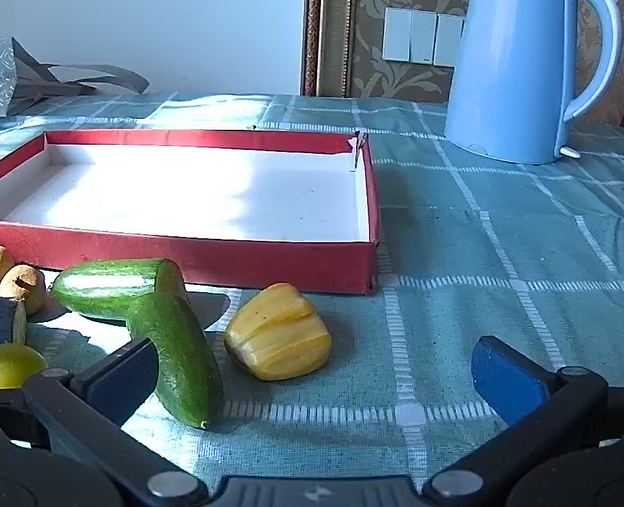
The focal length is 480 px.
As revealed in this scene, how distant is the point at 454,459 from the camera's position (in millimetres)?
177

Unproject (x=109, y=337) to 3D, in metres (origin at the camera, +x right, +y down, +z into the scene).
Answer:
(-0.104, 0.044, 0.233)

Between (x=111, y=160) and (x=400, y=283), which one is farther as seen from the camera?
(x=111, y=160)

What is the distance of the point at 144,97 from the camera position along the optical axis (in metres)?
0.671

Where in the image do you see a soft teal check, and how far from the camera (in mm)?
(547, 248), 335 mm

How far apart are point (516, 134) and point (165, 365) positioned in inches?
17.81

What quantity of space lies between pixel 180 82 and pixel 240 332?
732mm

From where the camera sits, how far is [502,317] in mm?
264

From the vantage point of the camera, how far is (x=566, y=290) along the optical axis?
288 millimetres

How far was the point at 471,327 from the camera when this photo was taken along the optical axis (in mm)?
255

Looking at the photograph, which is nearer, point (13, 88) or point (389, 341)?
point (389, 341)

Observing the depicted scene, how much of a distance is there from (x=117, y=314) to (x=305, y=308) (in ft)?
0.314

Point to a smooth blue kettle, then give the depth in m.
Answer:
(514, 66), 0.465 m

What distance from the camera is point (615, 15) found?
392mm

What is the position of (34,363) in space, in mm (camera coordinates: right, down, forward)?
(-118, 48, 179)

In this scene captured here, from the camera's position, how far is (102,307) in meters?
0.231

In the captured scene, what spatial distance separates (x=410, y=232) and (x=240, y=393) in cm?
19.0

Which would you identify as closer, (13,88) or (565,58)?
(565,58)

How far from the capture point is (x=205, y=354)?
0.638ft
